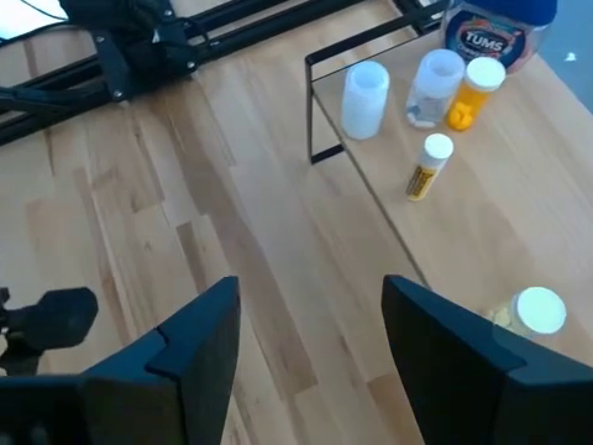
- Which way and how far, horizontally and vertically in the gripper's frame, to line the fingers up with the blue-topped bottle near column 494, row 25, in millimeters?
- right: 151mm / up: 90mm
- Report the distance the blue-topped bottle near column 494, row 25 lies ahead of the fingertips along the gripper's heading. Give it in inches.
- approximately 9.3in
